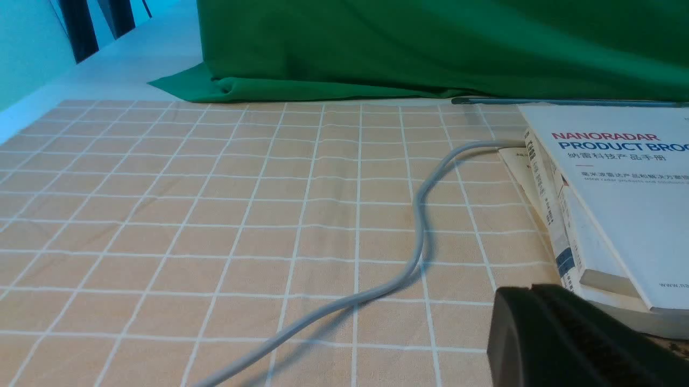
What distance separates the spot at pixel 385,71 from the camera? No need to be exact.

581 mm.

For this image, is the spot at pixel 497,111 less than 900 mm away from the camera? True or false?

True.

What's the depth to the spot at pixel 557,42? No need to be exact.

560 mm.

How far back is the spot at pixel 265,18 relative to the spot at pixel 341,349, as seen by the camera? No need to be exact.

267 mm.

Measure how far the spot at pixel 265,18 and the spot at pixel 341,349 are from each other. No need to be exact.

402 mm.

How far does the spot at pixel 207,72 lie from the point of view of this shot? No need to be exact.

595 mm.

Is the spot at pixel 180,169 less than 180 mm out from the lens? True or false?

False.

